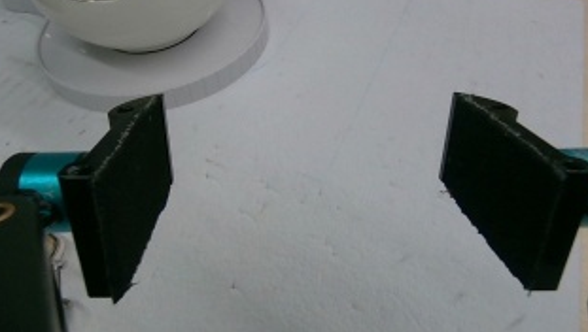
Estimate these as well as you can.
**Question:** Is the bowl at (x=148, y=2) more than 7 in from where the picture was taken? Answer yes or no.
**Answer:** yes

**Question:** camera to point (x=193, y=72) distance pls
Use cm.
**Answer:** 25.7 cm

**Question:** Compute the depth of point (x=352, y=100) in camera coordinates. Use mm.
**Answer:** 258 mm

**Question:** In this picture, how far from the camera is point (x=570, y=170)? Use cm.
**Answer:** 7.5 cm

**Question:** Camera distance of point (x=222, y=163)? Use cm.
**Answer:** 22.7 cm

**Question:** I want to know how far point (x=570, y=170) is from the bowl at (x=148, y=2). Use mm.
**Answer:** 213 mm

